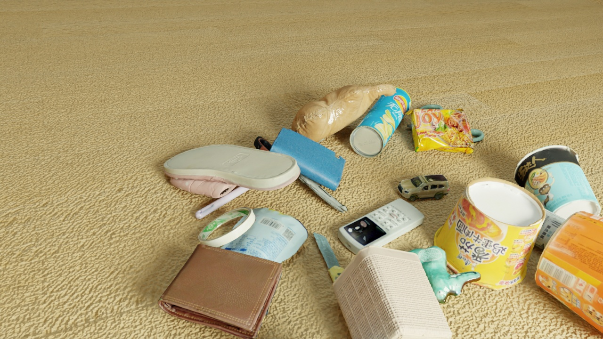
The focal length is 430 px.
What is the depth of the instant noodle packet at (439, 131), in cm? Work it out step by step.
Opposite edges: (411, 131), (471, 131)
Physical size across the view ≈ 12.4 cm
Size in the image = 471 - 411 = 60 px
Distance = focal length × physical size / size in the image = 430 × 12.4 / 60 = 88.9 cm
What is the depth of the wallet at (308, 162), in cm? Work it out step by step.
Opposite edges: (274, 141), (341, 176)
Physical size across the view ≈ 13.5 cm
Size in the image = √((341 - 274)² + (176 - 141)²) = 76 px
Distance = focal length × physical size / size in the image = 430 × 13.5 / 76 = 76.4 cm
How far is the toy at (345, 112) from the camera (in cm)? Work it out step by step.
Opposite edges: (298, 133), (390, 84)
Physical size across the view ≈ 20.9 cm
Size in the image = √((390 - 298)² + (133 - 84)²) = 104 px
Distance = focal length × physical size / size in the image = 430 × 20.9 / 104 = 86.4 cm
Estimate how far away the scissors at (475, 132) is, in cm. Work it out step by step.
Opposite edges: (407, 124), (482, 139)
Physical size across the view ≈ 17.5 cm
Size in the image = √((482 - 407)² + (139 - 124)²) = 76 px
Distance = focal length × physical size / size in the image = 430 × 17.5 / 76 = 99.0 cm
